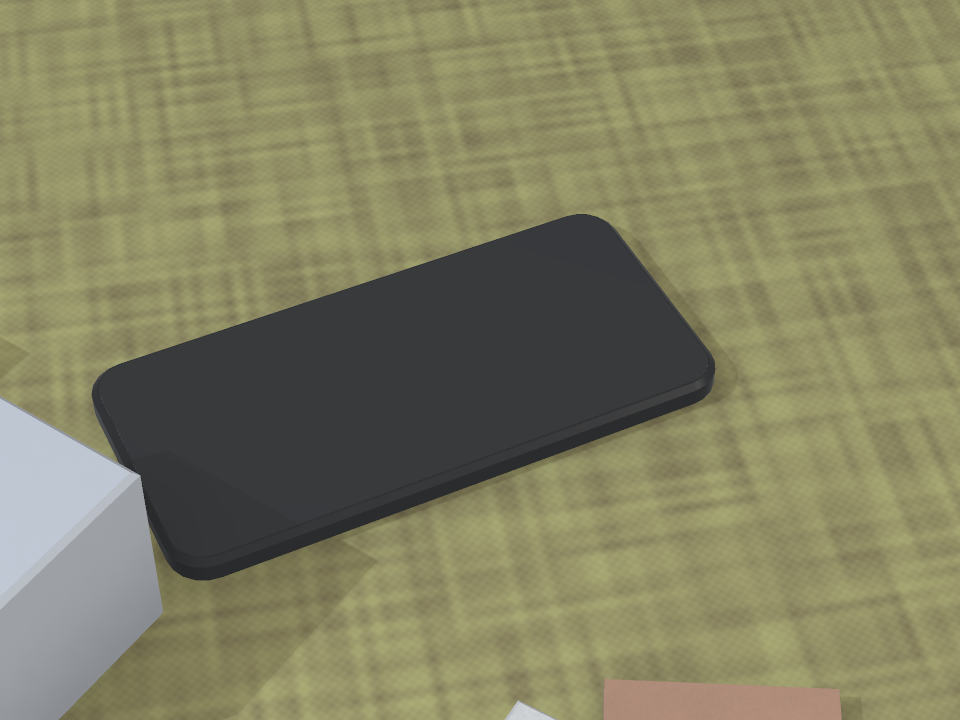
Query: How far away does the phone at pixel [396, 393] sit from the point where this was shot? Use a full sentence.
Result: The phone at pixel [396, 393] is at a depth of 0.551 m.
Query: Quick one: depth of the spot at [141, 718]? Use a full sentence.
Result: The camera is separated from the spot at [141, 718] by 0.492 m.
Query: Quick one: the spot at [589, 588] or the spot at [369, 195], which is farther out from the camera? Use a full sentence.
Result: In this photo, of the spot at [369, 195] and the spot at [589, 588], the more distant one is the spot at [369, 195].
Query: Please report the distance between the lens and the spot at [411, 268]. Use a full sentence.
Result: By my estimate, the spot at [411, 268] is 0.582 m from the camera.
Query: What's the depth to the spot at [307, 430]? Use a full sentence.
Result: The estimated depth of the spot at [307, 430] from the camera is 0.542 m.
